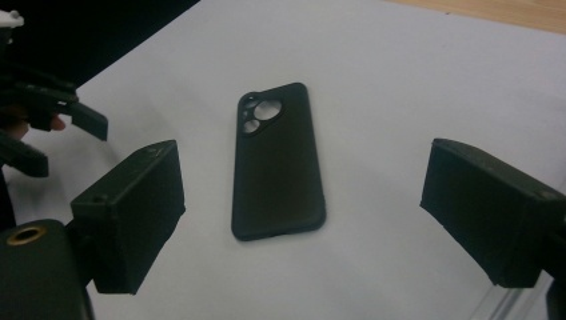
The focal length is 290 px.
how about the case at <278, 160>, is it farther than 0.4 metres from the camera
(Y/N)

N

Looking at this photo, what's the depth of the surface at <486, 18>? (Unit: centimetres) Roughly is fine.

Approx. 33 centimetres

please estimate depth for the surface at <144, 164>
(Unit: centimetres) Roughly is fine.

Approx. 8 centimetres

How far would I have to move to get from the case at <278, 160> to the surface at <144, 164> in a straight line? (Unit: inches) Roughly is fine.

Approx. 7 inches

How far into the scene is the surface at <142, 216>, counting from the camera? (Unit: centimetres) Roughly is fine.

Approx. 7 centimetres

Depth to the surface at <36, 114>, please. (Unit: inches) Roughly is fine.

Approx. 11 inches

